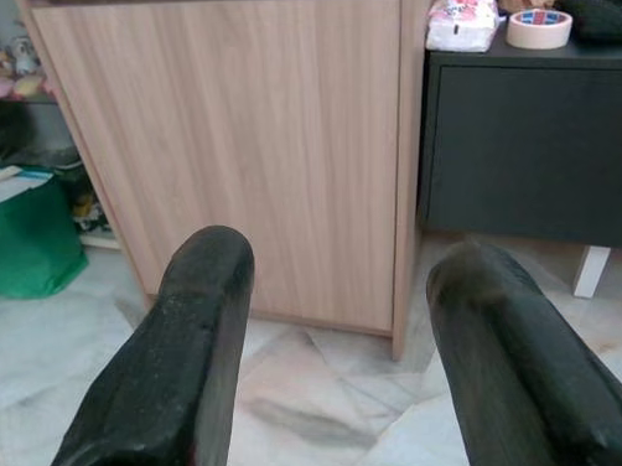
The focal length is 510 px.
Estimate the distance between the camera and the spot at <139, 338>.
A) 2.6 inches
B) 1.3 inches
A)
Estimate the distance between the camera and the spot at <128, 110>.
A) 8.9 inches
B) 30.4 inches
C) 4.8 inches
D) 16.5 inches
B)
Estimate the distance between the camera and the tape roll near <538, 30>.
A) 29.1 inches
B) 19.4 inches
A)
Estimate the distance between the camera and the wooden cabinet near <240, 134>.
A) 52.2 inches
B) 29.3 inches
B)
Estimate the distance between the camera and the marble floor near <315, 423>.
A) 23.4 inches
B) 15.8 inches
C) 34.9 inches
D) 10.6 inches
C)
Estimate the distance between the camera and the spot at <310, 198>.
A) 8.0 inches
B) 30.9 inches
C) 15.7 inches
B)
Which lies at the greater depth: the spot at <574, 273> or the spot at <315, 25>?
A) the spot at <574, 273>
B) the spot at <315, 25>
A)
